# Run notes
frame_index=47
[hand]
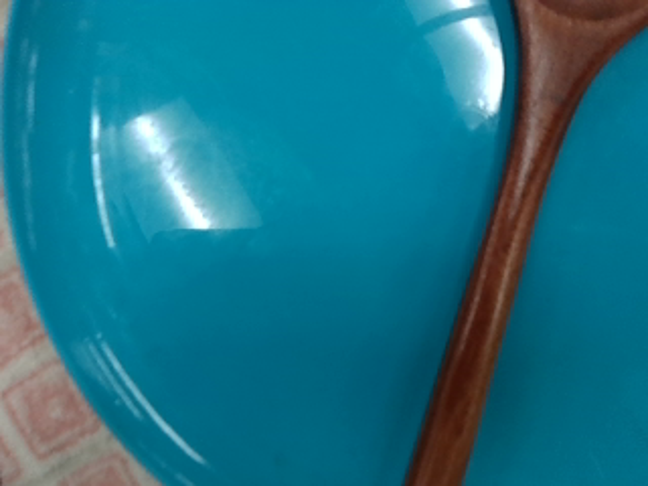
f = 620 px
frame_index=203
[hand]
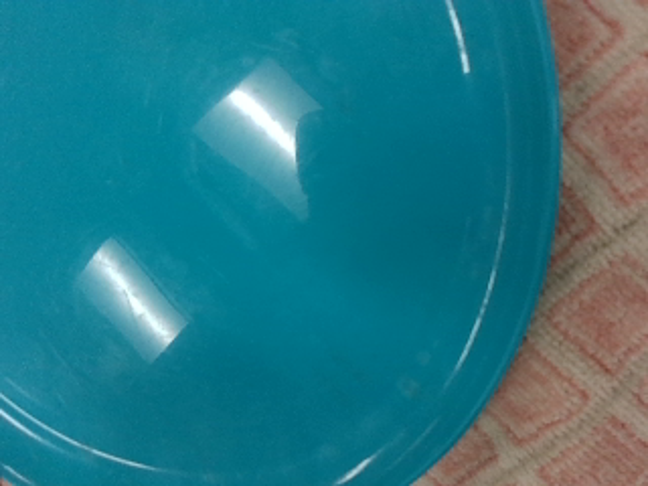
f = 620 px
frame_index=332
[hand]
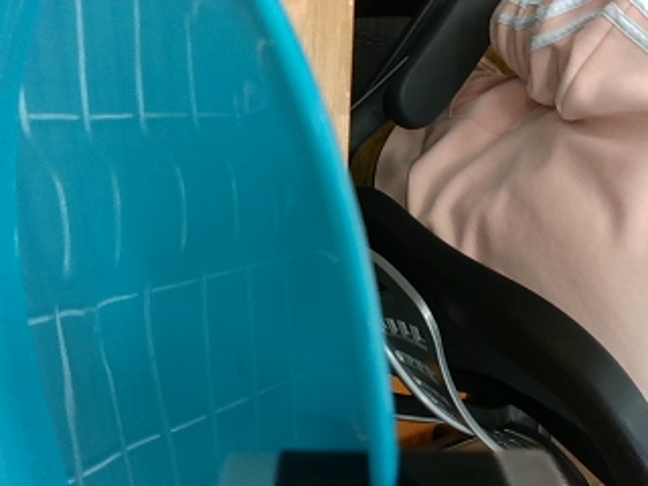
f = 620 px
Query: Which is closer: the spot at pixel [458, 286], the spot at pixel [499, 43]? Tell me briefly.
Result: The spot at pixel [458, 286].
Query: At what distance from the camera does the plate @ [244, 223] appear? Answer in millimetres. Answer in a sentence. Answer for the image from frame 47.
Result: That's 122 millimetres.
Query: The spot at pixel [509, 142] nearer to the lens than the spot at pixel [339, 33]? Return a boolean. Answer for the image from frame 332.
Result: False
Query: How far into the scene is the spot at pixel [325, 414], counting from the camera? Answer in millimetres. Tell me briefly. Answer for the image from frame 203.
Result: About 127 millimetres from the camera.
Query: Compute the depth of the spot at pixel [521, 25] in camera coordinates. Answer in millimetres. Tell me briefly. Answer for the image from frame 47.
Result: Somewhere near 111 millimetres.
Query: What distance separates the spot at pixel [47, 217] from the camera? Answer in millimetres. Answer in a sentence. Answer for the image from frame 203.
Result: The depth is 138 millimetres.
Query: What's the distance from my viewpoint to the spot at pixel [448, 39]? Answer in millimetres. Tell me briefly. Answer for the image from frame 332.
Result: Maybe 625 millimetres.
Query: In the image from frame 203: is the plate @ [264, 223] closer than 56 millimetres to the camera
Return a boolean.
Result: False
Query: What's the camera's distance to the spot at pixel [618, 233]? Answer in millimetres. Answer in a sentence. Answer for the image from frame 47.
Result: I'd estimate 116 millimetres.
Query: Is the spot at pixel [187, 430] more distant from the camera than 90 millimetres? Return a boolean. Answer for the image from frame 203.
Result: True
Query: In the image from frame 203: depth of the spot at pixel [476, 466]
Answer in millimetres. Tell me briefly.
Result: Estimated at 122 millimetres.
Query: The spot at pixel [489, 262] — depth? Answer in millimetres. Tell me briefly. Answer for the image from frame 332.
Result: Approximately 564 millimetres.
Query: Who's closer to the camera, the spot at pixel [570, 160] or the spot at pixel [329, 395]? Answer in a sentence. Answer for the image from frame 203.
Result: I'd say the spot at pixel [570, 160].
